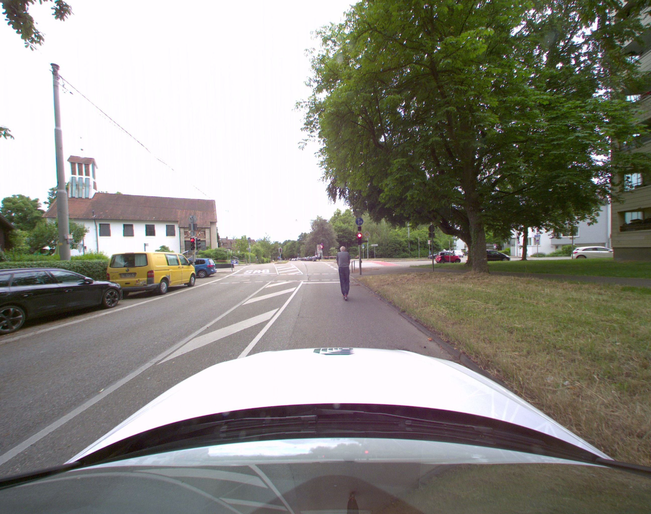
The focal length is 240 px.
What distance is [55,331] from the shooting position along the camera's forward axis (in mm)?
5466

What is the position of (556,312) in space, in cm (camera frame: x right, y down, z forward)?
(409, 102, 440)

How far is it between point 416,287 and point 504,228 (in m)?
17.7

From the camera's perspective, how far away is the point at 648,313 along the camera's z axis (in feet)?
13.8

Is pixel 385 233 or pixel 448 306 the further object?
pixel 385 233

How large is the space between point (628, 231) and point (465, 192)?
14390 mm

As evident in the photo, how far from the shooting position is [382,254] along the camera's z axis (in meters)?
49.7

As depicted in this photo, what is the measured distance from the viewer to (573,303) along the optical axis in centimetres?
495

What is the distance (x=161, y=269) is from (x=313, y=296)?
7.18 meters

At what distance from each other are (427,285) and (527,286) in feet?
9.24

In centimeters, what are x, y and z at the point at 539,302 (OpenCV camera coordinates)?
(466, 103, 542)

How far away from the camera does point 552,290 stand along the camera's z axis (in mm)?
6316

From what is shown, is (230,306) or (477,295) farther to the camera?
(230,306)

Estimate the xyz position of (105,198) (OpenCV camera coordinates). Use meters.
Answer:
(-42.96, -10.75, 46.54)

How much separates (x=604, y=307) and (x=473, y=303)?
2.16m

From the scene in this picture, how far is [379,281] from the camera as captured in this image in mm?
11472

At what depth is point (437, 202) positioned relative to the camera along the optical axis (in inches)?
440

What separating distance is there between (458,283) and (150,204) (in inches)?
2301

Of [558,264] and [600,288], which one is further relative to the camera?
[558,264]

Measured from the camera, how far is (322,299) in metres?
8.74

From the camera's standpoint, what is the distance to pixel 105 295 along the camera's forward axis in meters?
7.89

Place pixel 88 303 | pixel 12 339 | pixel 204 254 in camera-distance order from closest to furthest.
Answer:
pixel 12 339, pixel 88 303, pixel 204 254

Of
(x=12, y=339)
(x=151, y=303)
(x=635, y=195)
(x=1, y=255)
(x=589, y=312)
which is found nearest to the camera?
(x=589, y=312)
